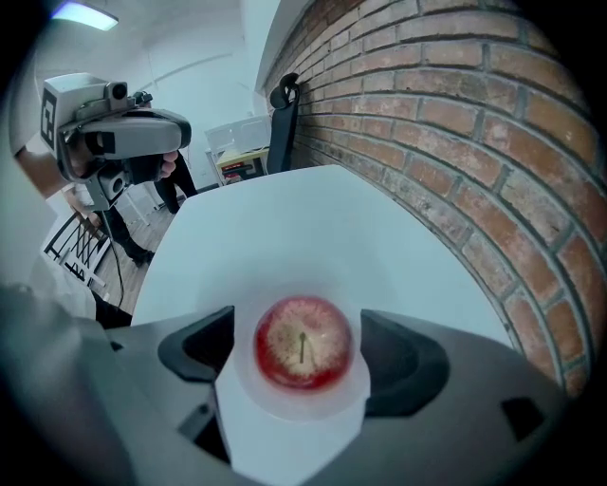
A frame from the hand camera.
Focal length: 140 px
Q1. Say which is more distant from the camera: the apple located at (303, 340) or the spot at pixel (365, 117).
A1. The spot at pixel (365, 117).

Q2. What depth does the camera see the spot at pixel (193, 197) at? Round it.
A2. 43 centimetres.

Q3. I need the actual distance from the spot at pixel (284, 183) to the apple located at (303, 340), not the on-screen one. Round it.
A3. 42 centimetres.

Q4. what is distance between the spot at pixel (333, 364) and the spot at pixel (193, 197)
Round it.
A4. 58 centimetres.

